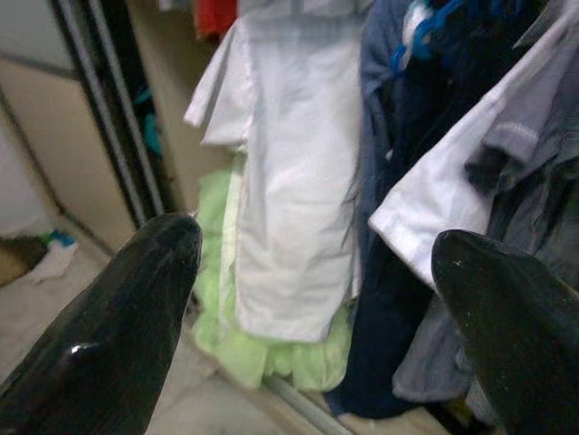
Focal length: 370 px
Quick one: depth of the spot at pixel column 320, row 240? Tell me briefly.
The spot at pixel column 320, row 240 sits 55.2 cm from the camera.
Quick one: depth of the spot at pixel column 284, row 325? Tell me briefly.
The spot at pixel column 284, row 325 sits 59.4 cm from the camera.
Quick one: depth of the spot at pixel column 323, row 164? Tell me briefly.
The spot at pixel column 323, row 164 sits 55.0 cm from the camera.
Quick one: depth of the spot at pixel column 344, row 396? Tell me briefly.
The spot at pixel column 344, row 396 sits 69.0 cm from the camera.
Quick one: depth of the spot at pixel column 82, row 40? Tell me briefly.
The spot at pixel column 82, row 40 sits 65.6 cm from the camera.
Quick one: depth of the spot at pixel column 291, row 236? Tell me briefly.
The spot at pixel column 291, row 236 sits 56.7 cm from the camera.
